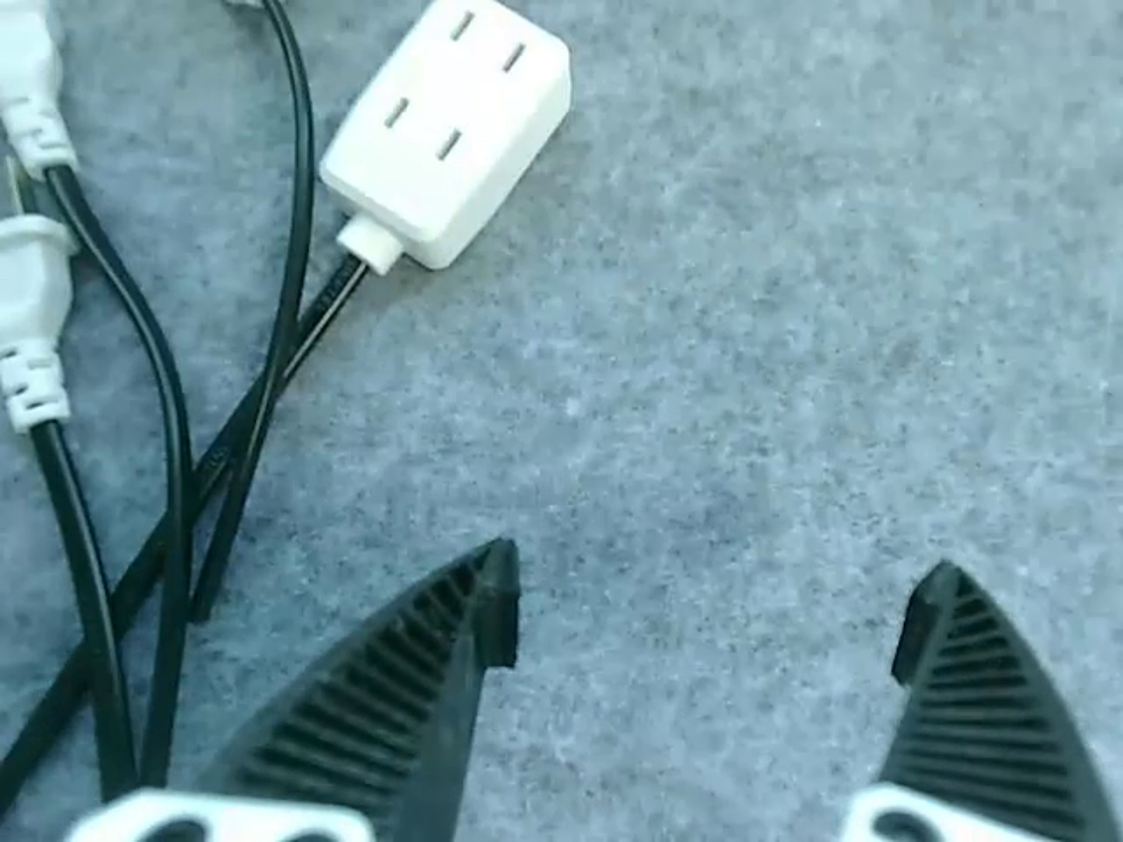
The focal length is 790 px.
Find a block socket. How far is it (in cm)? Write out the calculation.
Pixel: (448, 132)
Opposite edges: (380, 71), (521, 174)
Size in pixels = √((521 − 380)² + (174 − 71)²) = 175 px
Real size ≈ 3.2 cm
Depth = focal length × real size / size in pixels = 790 × 3.2 / 175 = 14.4 cm
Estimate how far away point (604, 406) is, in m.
0.155
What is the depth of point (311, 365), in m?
0.155
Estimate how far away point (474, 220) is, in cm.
15.4
